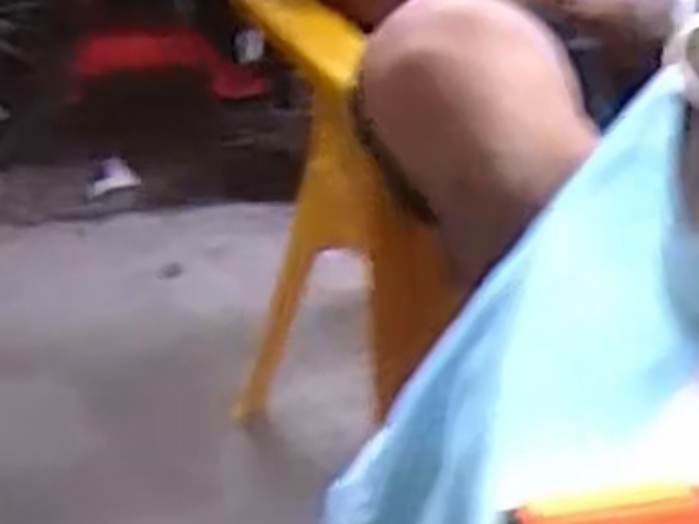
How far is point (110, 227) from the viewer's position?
1820 mm

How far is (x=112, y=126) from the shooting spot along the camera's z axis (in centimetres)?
183.8

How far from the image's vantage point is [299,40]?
1.089 m

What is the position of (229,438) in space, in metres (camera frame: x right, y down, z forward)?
(-0.130, 0.188, 1.524)

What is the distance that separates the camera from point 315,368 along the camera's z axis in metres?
1.592

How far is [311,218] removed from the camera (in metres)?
1.347

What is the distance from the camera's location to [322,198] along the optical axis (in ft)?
4.361

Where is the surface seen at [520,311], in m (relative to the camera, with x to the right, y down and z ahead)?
(0.063, 0.018, 0.520)

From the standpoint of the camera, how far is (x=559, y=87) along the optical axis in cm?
87.7

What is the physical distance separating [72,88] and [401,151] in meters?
1.019

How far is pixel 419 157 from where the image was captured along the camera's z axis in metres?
0.868

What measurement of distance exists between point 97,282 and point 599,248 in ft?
4.197

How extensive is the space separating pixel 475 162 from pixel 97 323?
90.1 cm

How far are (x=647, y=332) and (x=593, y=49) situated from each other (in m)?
0.487

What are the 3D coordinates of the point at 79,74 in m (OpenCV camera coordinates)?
(-0.352, -0.245, 1.806)

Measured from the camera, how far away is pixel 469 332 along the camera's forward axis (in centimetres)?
54.1
